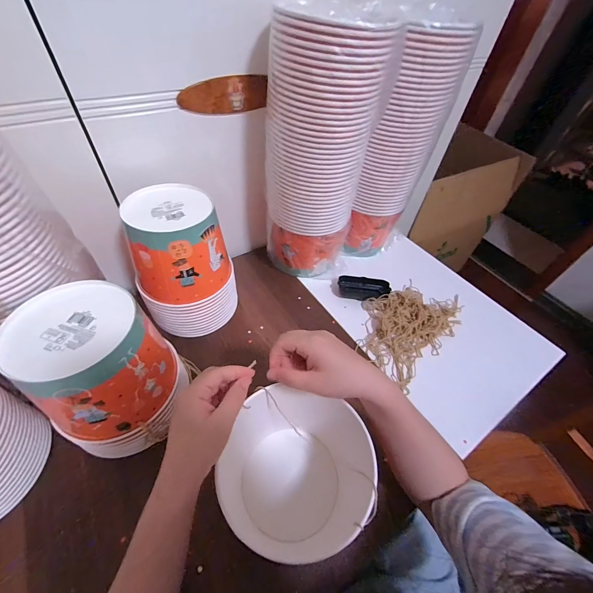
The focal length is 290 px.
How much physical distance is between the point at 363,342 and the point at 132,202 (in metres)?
0.45

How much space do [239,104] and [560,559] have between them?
0.66m

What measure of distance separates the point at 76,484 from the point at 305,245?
0.50m

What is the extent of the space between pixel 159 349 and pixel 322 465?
10.85 inches

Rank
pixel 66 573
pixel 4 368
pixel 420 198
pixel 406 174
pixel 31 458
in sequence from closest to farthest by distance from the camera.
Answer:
pixel 4 368, pixel 66 573, pixel 31 458, pixel 406 174, pixel 420 198

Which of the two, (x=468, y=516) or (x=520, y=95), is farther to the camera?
(x=520, y=95)

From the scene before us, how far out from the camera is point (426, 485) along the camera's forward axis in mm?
334

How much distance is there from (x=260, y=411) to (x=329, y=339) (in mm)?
202

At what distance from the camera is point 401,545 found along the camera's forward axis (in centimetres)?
46.6

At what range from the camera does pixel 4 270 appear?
30.4cm

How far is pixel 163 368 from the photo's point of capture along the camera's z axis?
14.79 inches

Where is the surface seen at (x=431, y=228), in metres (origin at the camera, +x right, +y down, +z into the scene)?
(0.589, -0.299, 1.274)

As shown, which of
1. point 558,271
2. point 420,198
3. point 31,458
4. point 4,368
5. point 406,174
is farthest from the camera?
point 558,271

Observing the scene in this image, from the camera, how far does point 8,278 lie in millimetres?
310

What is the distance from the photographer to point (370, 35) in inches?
13.11

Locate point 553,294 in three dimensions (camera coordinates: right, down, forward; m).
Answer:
(1.450, -0.009, 1.640)

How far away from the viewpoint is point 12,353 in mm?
288

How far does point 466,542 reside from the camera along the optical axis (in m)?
0.29

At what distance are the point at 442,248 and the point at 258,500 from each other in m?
1.34

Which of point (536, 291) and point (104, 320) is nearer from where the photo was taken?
point (104, 320)

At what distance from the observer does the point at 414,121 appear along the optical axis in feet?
1.57

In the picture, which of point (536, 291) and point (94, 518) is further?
point (536, 291)

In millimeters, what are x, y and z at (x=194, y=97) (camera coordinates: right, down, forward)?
(-154, -301, 439)
